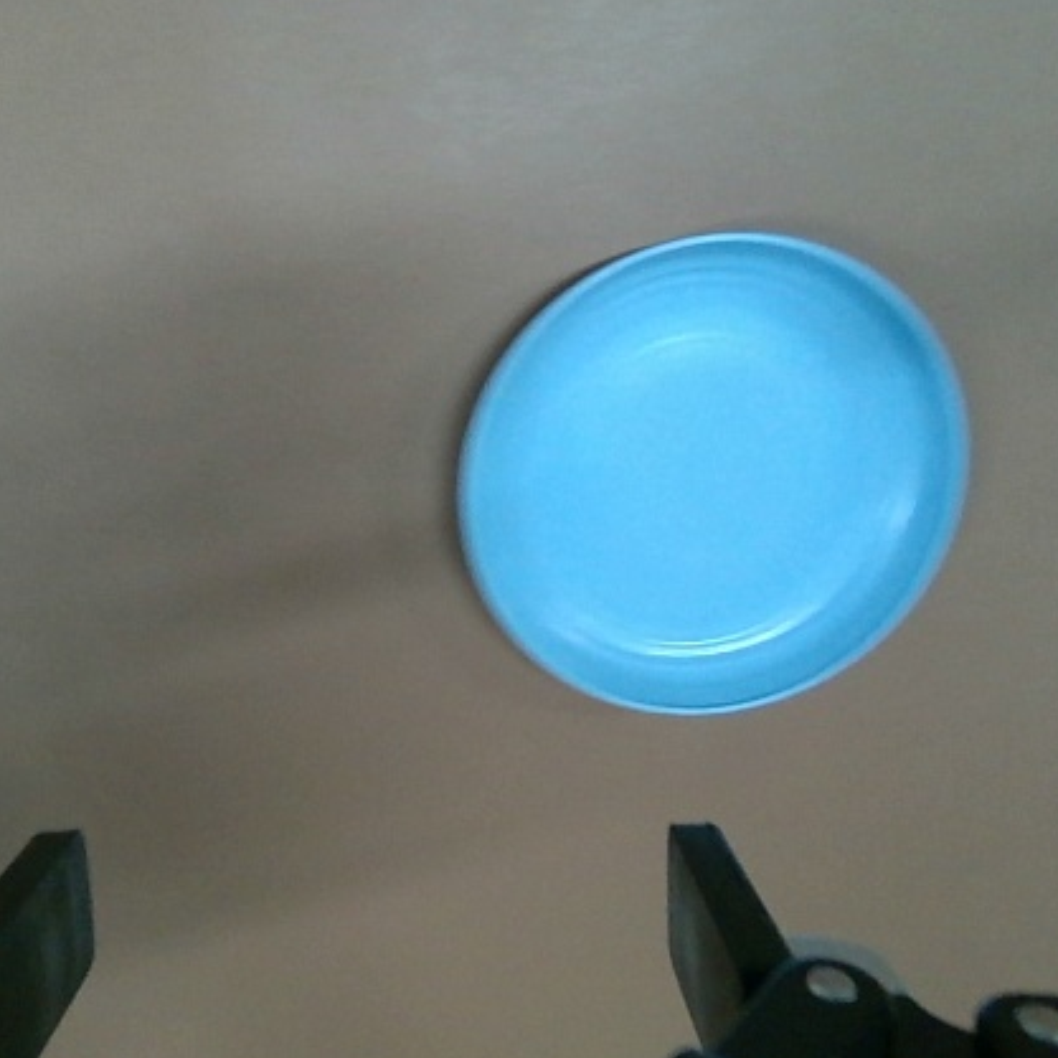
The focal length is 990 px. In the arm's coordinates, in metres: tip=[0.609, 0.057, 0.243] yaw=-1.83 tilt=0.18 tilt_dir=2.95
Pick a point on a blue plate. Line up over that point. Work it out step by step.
Blue plate: pixel (714, 475)
Spot straight below the gripper: (405, 457)
Error right in the picture ≈ 0.126 m
Error up in the picture ≈ -0.009 m
Picture right, in the arm's axes = (cos(yaw), sin(yaw)) = (cos(-1.83), sin(-1.83)) = (-0.256, -0.967)
Picture up, in the arm's axes = (-sin(yaw), cos(yaw)) = (0.967, -0.256)
Move = error right × picture right + error up × picture up = 0.126 × (-0.256, -0.967) + (-0.009) × (0.967, -0.256) = (-0.041, -0.120) m
Goal = tip + move = (0.609, 0.057) + (-0.041, -0.120) = (0.568, -0.063) m
Length of the move = √((-0.041)² + (-0.120)²) = 0.127 m
Lined up to begin with (within 0.02 m)? 0.127 ≥ 0.02, so no
